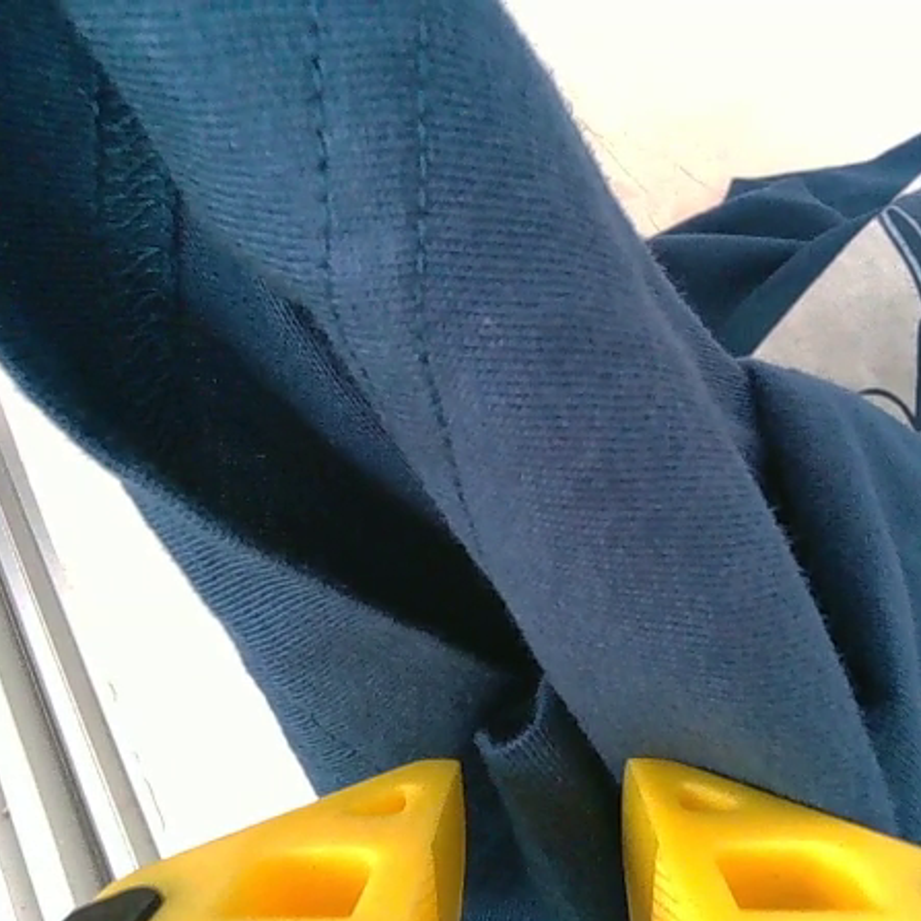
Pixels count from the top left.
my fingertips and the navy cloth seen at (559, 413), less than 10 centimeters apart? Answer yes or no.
Yes.

